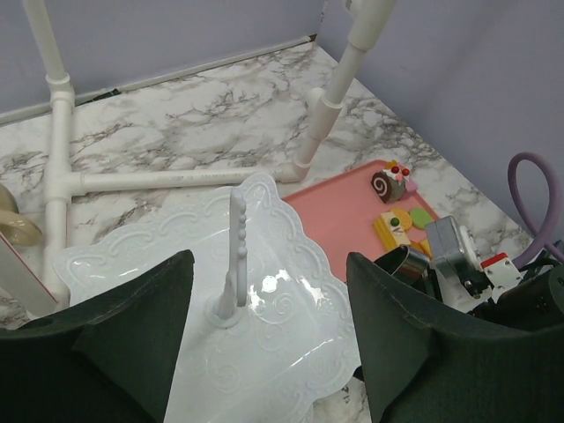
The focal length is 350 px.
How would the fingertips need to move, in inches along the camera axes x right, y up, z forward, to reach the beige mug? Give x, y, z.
(-11.6, 0.0, 9.4)
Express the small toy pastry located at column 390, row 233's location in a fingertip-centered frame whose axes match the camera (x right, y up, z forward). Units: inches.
(7.0, -0.4, 16.2)
